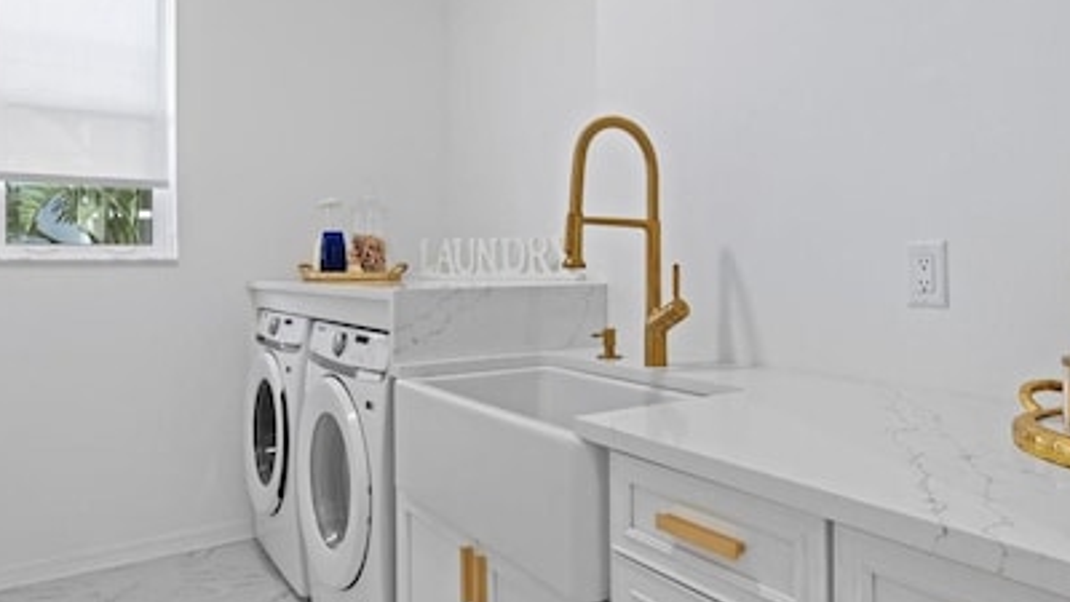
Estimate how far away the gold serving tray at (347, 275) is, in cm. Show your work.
Edge pixels: (297, 274), (407, 273)
True span ~ 35.8 cm
Span in pixels = sqrt((407 - 297)**2 + (274 - 273)**2) = 110 px
Focal length ~ 760 px
Distance = focal length * true span / span in pixels = 760 * 35.8 / 110 = 247.3 cm
